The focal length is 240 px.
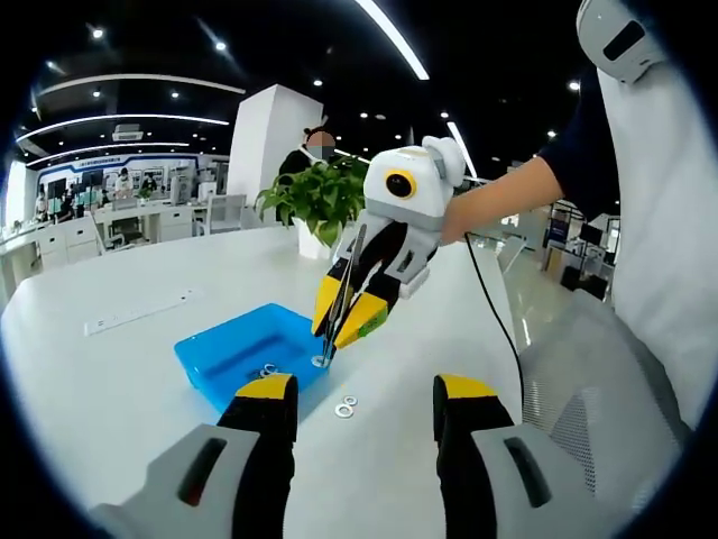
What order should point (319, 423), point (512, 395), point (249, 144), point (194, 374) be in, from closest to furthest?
point (194, 374)
point (319, 423)
point (512, 395)
point (249, 144)

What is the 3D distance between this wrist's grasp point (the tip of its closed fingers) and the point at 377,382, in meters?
0.178

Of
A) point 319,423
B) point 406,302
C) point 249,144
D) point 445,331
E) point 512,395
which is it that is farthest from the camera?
point 249,144

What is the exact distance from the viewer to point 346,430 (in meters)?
0.196

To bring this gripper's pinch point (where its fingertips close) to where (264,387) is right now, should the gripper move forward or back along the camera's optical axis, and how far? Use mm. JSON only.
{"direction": "back", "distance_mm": 29}

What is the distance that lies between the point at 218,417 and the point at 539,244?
6514 millimetres

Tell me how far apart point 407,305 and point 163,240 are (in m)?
2.532

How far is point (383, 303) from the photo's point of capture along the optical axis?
0.172 metres

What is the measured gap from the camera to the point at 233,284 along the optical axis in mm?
477

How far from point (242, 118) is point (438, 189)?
411.9 centimetres

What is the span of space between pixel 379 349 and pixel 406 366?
0.051 m

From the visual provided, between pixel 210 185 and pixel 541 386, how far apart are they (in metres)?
3.832

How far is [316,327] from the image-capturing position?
17.0 cm

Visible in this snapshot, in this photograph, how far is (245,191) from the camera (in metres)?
3.036

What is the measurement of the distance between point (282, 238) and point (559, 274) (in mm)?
5526

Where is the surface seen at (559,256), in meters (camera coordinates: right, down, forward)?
(4.383, -0.300, 3.962)

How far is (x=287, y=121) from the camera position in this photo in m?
2.858

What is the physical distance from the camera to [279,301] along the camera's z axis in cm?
44.3

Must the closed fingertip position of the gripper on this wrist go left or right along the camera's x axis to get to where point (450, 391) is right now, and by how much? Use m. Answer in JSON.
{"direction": "right", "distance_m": 0.034}

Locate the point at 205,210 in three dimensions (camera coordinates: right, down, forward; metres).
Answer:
(-1.795, -0.676, 2.207)

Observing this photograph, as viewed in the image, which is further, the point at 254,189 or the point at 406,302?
the point at 254,189

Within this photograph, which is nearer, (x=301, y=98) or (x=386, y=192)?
(x=386, y=192)

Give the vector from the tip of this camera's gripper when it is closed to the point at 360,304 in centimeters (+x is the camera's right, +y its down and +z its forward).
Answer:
(-0.6, -3.3, 5.8)

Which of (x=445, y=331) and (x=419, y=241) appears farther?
(x=445, y=331)

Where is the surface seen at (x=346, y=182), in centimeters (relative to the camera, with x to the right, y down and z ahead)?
(-5.2, -26.2, 67.5)

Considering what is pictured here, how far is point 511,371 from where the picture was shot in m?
0.299

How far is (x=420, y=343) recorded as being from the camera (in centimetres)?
36.9
